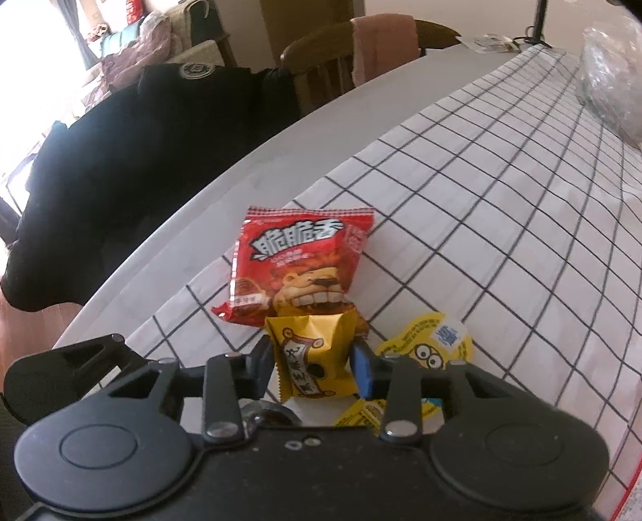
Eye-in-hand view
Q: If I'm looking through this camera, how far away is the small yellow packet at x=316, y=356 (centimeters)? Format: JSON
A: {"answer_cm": 13.0}
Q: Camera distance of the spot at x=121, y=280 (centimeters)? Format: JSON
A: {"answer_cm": 24.0}
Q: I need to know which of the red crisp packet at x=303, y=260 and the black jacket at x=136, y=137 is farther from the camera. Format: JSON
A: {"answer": "black jacket"}
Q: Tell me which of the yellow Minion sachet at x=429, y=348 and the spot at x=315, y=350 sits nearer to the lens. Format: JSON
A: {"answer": "spot at x=315, y=350"}
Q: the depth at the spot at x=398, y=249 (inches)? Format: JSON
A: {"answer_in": 8.6}
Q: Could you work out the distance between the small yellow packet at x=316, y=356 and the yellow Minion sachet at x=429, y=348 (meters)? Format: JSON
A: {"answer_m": 0.074}
